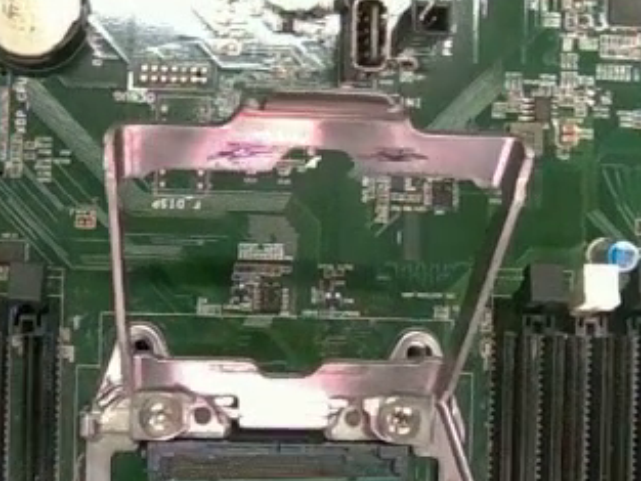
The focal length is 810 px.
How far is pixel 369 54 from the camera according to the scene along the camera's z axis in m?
0.156

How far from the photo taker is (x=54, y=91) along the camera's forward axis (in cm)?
15.9

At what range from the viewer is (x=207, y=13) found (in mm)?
165

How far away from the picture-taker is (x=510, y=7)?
0.570 feet

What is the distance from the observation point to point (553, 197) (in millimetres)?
173

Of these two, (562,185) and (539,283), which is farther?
(562,185)

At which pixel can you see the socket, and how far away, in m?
[269, 473], 0.153 m

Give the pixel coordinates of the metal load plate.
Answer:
(314, 158)

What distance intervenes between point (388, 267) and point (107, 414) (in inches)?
2.51

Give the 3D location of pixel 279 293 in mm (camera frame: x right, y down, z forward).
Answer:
(-9, 11, 164)

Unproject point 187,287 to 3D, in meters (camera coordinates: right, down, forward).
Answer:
(-0.027, 0.010, 0.162)

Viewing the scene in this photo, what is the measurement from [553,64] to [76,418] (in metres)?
0.122

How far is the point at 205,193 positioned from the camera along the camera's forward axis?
0.163 meters

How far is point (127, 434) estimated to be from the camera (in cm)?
15.7

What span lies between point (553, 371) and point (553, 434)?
1.3 centimetres

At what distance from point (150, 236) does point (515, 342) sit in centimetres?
7.7

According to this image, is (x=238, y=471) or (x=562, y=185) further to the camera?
(x=562, y=185)

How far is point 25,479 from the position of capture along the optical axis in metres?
0.153
